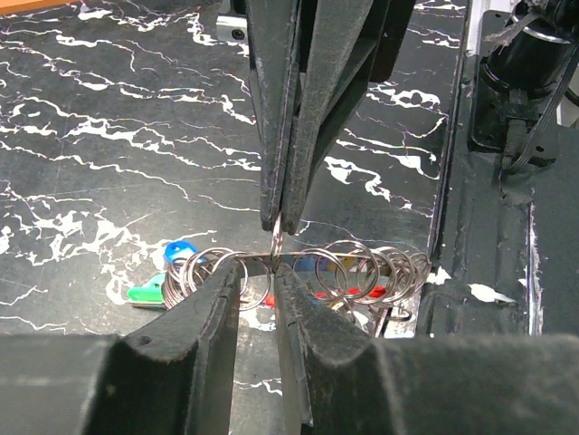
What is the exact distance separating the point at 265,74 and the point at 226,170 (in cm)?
21.6

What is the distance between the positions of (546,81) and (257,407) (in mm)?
356

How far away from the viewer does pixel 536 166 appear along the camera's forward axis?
34.1cm

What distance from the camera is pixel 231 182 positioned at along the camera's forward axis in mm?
325

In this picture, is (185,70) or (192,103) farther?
(185,70)

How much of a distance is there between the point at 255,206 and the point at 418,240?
0.128m

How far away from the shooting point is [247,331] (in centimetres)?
26.3

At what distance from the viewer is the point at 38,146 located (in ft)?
1.118

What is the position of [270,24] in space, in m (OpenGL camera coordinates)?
(-0.006, 0.057, -0.116)

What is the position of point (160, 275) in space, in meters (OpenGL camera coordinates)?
(-0.095, -0.042, -0.281)

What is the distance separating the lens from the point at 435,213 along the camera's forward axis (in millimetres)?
316

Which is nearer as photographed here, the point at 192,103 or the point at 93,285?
the point at 93,285

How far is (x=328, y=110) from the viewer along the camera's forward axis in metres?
0.128

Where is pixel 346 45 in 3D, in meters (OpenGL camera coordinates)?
(0.016, 0.050, -0.116)

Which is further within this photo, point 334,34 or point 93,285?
point 93,285

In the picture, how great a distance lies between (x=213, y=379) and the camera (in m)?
0.077

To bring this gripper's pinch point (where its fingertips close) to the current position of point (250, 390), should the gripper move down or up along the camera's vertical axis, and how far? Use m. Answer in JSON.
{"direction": "down", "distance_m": 0.090}

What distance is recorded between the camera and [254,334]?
0.262m

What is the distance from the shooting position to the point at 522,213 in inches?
12.56

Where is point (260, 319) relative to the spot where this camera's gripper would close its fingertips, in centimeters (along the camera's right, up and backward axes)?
(-0.7, -5.1, -11.9)

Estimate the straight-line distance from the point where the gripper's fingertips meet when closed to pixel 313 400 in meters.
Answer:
0.097

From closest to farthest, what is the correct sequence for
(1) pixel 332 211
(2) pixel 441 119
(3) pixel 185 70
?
(1) pixel 332 211, (2) pixel 441 119, (3) pixel 185 70

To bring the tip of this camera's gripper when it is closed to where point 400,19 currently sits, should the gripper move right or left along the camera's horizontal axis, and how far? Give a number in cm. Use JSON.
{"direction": "right", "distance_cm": 5.4}

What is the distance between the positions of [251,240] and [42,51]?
332 mm

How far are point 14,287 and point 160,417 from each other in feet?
0.955

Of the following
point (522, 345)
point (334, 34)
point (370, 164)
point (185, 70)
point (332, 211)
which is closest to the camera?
point (522, 345)

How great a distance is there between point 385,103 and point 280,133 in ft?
0.921
